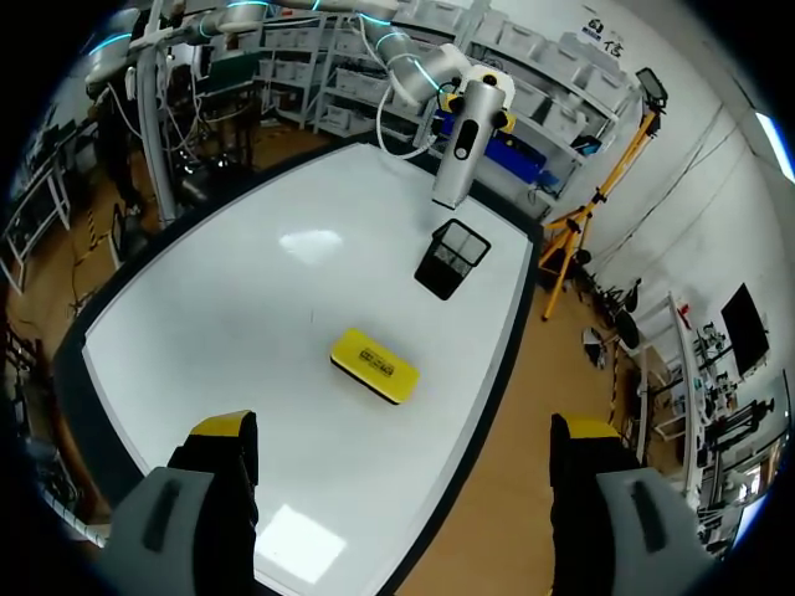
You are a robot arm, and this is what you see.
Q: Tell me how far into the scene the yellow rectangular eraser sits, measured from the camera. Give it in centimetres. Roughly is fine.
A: About 31 cm
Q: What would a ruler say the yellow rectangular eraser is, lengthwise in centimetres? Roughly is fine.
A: About 11 cm
